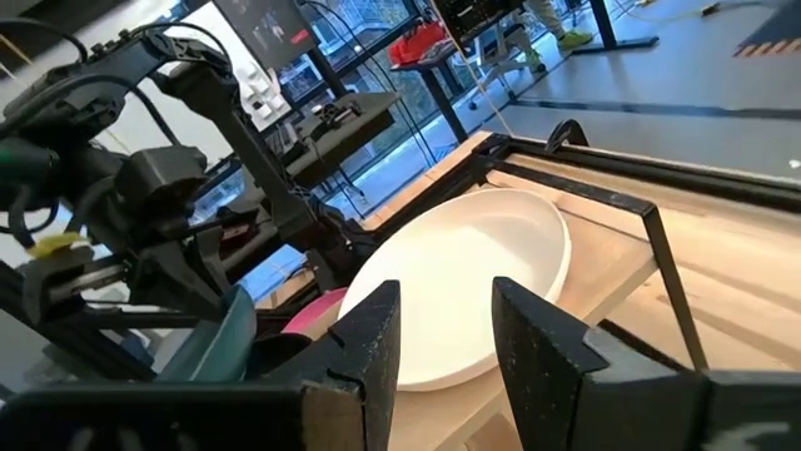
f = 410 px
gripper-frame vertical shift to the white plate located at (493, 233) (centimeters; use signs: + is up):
-6.5
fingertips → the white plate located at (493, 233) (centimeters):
22.3
